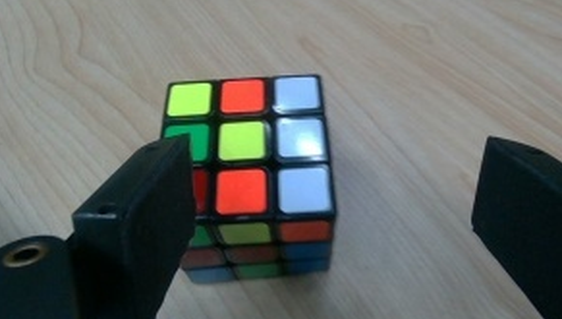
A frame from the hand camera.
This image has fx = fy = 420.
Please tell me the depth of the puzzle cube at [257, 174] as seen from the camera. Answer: Approx. 12.9 centimetres
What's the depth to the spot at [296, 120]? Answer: Approx. 13.9 centimetres
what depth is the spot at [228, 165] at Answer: Approx. 13.1 centimetres
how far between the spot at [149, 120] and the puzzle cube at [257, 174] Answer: Approx. 10.7 centimetres
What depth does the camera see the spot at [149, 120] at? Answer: Approx. 21.4 centimetres
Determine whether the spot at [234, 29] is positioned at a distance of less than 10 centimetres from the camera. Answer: No
